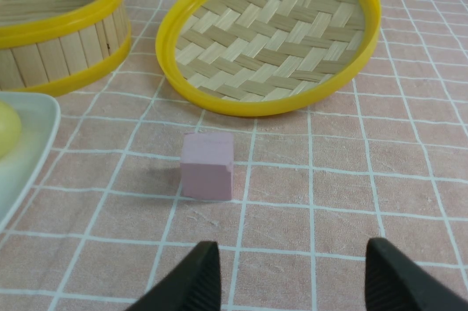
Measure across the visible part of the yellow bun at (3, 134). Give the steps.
Actual size ≈ 4.1 cm
Edges: (3, 101), (3, 157)
Size in pixels = 157 - 101 = 56 px
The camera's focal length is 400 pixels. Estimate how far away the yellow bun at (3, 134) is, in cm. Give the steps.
Depth = focal length * actual size / size in pixels = 400 * 4.1 / 56 = 29.3 cm
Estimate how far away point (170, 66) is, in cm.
39.8
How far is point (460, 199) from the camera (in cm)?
30.1
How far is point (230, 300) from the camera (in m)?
0.231
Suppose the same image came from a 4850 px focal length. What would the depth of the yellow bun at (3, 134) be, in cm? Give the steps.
Depth = focal length * actual size / size in pixels = 4850 * 4.1 / 56 = 355.1 cm
